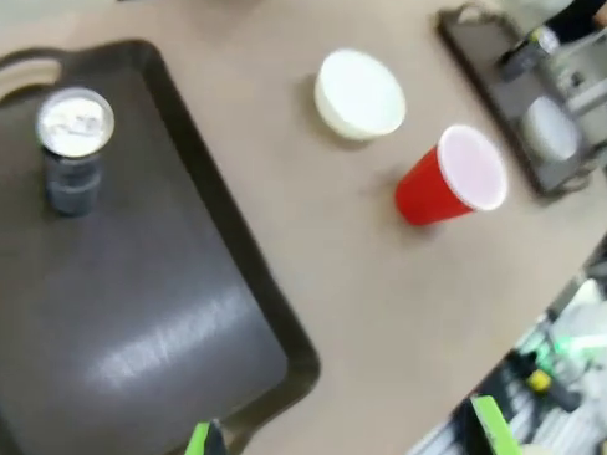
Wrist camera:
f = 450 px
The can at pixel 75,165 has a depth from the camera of 10.9 inches.
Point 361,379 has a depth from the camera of 17.8 inches.
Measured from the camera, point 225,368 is 15.4 inches away.
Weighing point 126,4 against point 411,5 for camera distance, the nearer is point 126,4.
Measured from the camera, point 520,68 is 28.3 inches away.
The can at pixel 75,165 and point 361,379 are 13.5 inches apart.
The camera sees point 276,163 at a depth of 19.0 inches.
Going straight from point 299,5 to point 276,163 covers 10.1 inches.
